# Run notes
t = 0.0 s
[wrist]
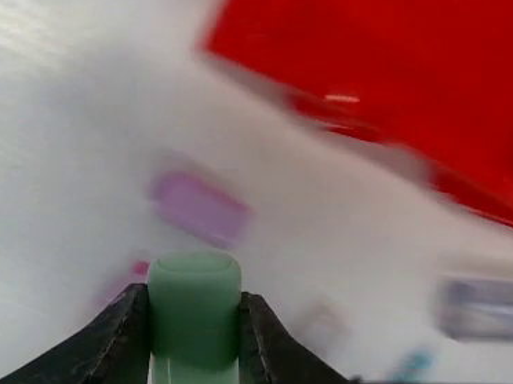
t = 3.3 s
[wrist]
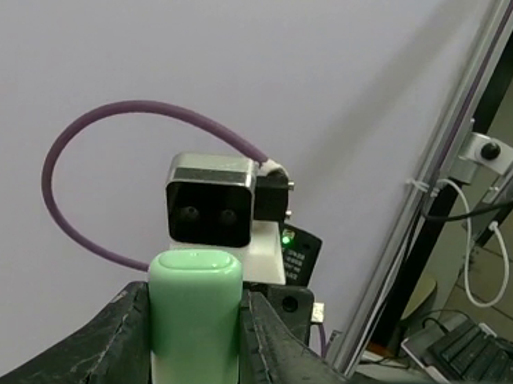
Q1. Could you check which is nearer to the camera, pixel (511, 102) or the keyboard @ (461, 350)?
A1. The keyboard @ (461, 350)

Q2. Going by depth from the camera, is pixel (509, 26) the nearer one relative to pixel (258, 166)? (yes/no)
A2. No

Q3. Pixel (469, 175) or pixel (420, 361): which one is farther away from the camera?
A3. Pixel (469, 175)

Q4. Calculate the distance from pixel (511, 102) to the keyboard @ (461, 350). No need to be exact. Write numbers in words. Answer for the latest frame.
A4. Three hundred thirty-one centimetres

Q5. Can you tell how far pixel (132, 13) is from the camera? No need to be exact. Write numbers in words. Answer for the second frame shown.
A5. Sixty-seven centimetres

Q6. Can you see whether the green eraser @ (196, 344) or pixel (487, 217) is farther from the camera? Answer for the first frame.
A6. Pixel (487, 217)

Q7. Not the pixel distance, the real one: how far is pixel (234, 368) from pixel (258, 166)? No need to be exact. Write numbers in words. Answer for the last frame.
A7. Nineteen centimetres

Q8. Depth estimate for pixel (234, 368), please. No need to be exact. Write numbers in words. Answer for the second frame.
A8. Nine centimetres

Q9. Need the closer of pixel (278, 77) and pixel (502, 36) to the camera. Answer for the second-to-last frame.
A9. Pixel (278, 77)

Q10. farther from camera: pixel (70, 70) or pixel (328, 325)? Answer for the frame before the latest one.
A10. Pixel (328, 325)

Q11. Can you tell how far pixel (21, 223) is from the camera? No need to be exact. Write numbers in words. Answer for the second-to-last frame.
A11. Twenty-three centimetres

